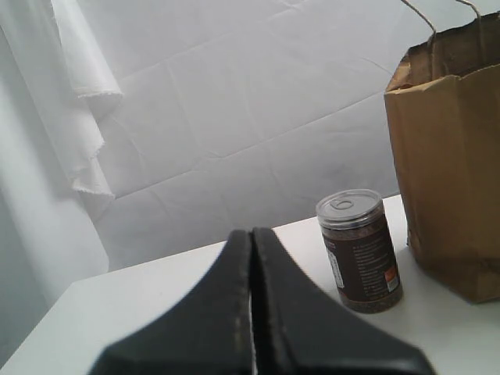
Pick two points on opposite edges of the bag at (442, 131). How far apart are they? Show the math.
Real span: about 27.1 cm
Opposite edges: (442, 31), (442, 283)
Span in pixels = 283 - 31 = 252 px
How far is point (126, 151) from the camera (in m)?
0.852
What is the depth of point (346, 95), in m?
0.808
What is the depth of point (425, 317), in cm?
40.2
